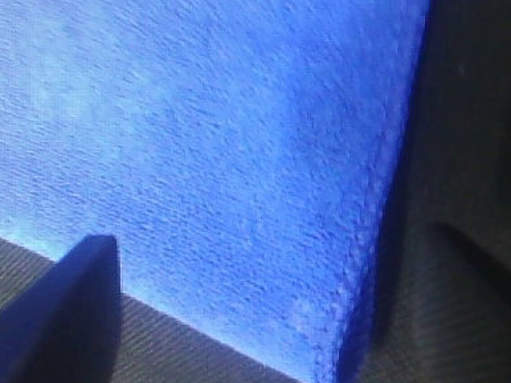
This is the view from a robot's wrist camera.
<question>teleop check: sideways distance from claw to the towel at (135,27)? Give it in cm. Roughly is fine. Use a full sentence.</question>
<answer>Compared with the fingertips, the towel sits off to the side by 3 cm left.</answer>
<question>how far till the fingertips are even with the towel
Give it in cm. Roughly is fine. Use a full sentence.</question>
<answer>In the gripper's forward direction, the gap from the tips to the towel measures 7 cm.</answer>
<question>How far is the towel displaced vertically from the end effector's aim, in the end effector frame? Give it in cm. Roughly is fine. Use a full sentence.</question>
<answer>Measured in the wrist cam image, the towel's vertical distance from the end effector's aim line is 3 cm up.</answer>
